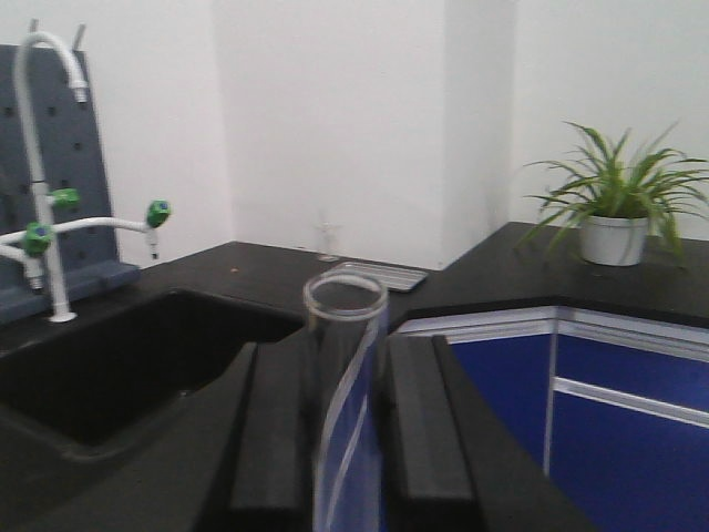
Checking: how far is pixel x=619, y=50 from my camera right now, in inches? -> Close to 66.1 inches.
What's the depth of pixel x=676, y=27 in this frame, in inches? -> Depth: 62.8 inches.
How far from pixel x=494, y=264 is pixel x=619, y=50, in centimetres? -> roughly 81.5 centimetres
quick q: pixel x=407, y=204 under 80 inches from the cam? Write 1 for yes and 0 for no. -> 1
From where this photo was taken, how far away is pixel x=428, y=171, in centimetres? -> It's about 134.0 centimetres away.
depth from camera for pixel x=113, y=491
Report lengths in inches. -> Roughly 2.7 inches from the viewpoint.
